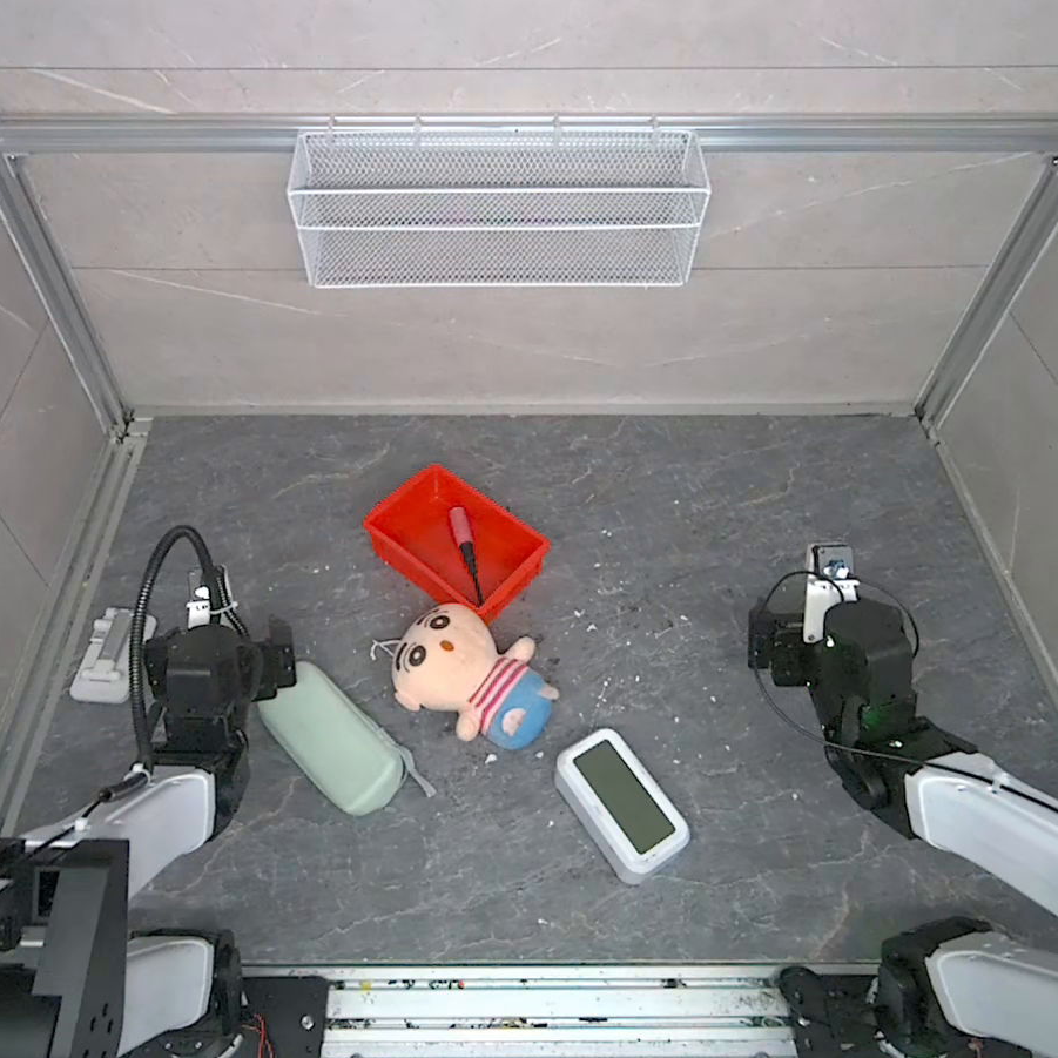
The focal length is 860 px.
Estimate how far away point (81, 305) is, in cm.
112.6
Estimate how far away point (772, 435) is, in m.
1.218
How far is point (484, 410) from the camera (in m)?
1.257
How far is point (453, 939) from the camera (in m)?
0.798
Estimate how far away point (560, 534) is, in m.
1.103
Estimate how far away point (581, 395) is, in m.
1.254
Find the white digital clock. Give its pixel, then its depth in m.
(639, 829), 0.817 m
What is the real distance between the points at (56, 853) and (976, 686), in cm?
93.7
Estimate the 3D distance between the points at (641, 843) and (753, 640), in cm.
22.0
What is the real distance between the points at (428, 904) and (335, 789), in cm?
14.4
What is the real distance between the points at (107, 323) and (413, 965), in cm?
87.8
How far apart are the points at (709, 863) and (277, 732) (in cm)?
45.6
